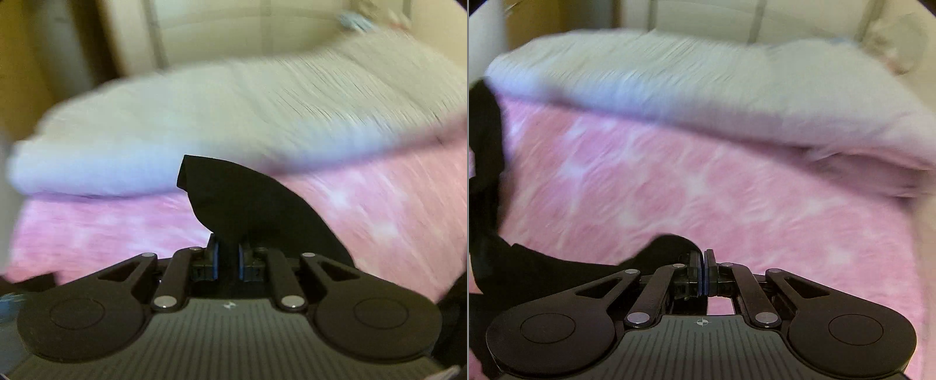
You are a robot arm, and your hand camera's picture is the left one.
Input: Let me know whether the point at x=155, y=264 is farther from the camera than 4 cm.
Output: yes
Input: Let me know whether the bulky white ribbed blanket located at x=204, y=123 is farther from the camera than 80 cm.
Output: no
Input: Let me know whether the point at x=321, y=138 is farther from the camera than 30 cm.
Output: yes
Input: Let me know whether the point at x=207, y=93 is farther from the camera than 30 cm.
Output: yes
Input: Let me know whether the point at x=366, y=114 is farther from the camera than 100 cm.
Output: no
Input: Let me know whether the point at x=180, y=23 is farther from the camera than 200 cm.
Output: no
